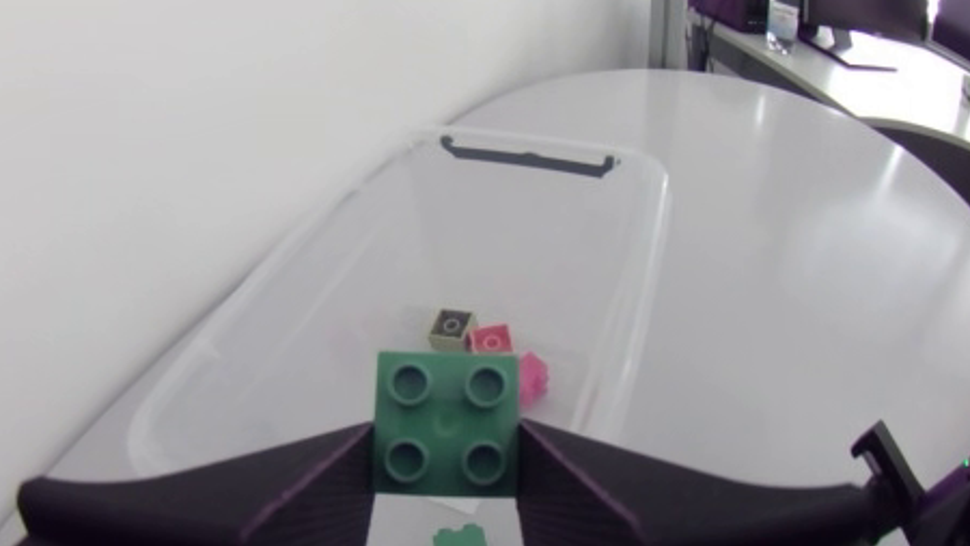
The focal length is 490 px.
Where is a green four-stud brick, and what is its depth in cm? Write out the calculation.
Position in the image: (447, 417)
Edge pixels: (373, 424), (516, 424)
Apparent span = 516 − 373 = 143 px
Real span ≈ 2.9 cm
Distance from the camera = focal length × real span / apparent span = 490 × 2.9 / 143 = 9.9 cm
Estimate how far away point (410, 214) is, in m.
0.350
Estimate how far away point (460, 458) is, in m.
0.096
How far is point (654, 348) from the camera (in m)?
0.385
